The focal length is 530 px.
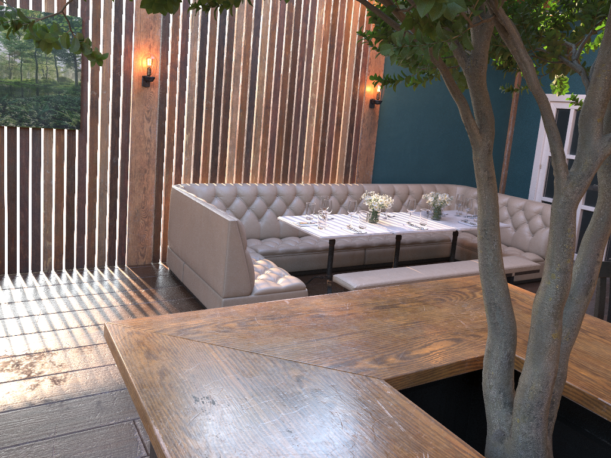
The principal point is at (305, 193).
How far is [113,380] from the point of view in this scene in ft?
10.5

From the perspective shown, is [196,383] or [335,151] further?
[335,151]

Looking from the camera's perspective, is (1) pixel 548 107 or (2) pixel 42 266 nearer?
(1) pixel 548 107

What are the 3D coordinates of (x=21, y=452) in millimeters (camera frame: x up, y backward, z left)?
(-1230, -2501, 1347)

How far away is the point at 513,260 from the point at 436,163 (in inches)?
90.8

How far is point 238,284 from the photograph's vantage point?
404 cm

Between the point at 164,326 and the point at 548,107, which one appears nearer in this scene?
the point at 548,107

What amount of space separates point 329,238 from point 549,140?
11.2ft

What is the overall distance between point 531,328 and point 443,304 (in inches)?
33.7

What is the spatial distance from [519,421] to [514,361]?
151 millimetres

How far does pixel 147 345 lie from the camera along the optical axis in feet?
5.09

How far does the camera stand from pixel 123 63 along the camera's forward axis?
16.4 feet

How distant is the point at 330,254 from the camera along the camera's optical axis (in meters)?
4.98

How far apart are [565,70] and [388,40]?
798 mm

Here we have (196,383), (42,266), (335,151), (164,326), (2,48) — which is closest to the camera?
(196,383)

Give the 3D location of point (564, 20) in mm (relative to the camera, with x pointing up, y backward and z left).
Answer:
(702, -2144, -1053)

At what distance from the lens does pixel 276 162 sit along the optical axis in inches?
236

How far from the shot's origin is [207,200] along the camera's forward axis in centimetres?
539

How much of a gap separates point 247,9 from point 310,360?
4663 mm

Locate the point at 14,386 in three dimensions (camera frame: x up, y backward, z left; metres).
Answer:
(-1.11, -3.05, 1.68)

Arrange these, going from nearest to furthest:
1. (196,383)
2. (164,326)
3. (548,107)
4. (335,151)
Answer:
(548,107) < (196,383) < (164,326) < (335,151)

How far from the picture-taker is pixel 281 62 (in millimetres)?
5799

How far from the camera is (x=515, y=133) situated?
7.89 meters
